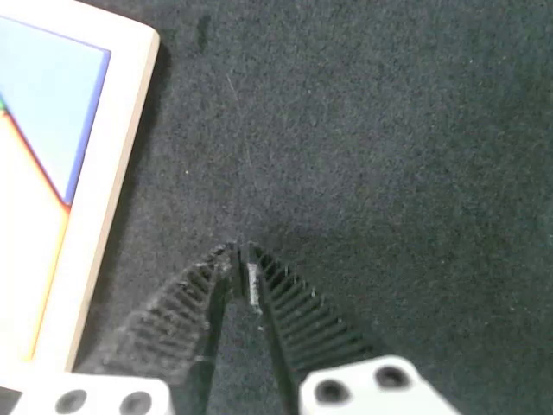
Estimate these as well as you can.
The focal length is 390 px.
| estimated depth of pixel [252, 242] | 13.7 centimetres |
| estimated depth of pixel [511, 321] | 14.6 centimetres |
| shallower of pixel [430, 348] and pixel [139, 29] | Pixel [139, 29] |
| range offset pixel [530, 364] behind pixel [30, 31] | 2.5 centimetres |
| pixel [73, 229] depth (from camera) | 13.1 centimetres |
| spatial distance pixel [139, 29] to pixel [530, 364] | 18.3 centimetres |
